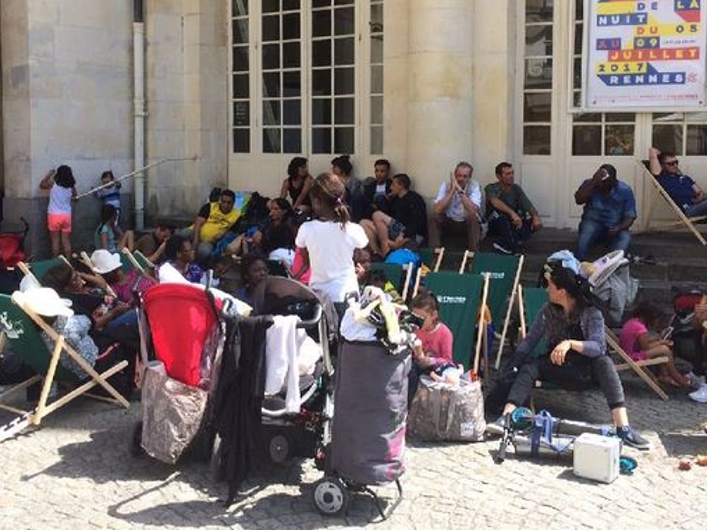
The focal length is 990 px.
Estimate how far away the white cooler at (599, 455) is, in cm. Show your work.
Edge pixels: (596, 434), (596, 482)
True size ≈ 25.7 cm
Size in pixels = 482 - 434 = 48 px
Distance = focal length × true size / size in pixels = 990 × 25.7 / 48 = 530.1 cm
